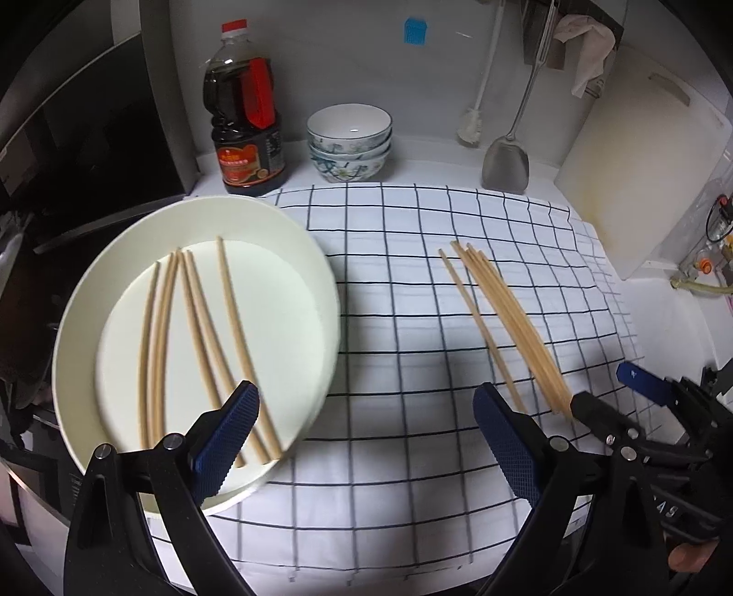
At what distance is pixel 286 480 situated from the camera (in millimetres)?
188

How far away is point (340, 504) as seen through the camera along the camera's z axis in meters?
0.182

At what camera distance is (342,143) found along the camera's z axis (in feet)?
0.989

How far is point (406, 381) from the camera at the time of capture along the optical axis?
9.65 inches

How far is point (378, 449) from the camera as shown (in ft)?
0.692

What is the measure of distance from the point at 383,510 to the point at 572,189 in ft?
2.079

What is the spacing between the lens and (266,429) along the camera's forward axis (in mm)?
190

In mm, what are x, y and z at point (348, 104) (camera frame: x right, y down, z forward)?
(-27, -303, 342)

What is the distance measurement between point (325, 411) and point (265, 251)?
0.171 m

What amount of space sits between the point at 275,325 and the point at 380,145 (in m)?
0.260

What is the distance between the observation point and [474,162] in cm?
44.9

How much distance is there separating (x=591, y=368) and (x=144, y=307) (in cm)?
52.2

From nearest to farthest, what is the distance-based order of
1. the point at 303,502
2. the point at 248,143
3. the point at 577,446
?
the point at 303,502
the point at 577,446
the point at 248,143

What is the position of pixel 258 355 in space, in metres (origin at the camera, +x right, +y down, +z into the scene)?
(-0.091, 0.041, 0.222)

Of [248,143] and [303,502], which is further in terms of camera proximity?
[248,143]

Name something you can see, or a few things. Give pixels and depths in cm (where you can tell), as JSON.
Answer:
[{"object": "hanging metal spatula", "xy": [506, 161], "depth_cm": 35.9}, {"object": "dark sauce bottle", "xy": [245, 124], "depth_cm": 27.8}, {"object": "white plate", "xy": [78, 321]}, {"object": "checked cloth", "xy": [403, 284], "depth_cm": 30.0}, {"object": "white cutting board", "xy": [642, 184]}]

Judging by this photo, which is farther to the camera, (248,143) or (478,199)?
(478,199)

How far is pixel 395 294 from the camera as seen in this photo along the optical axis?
29.3cm
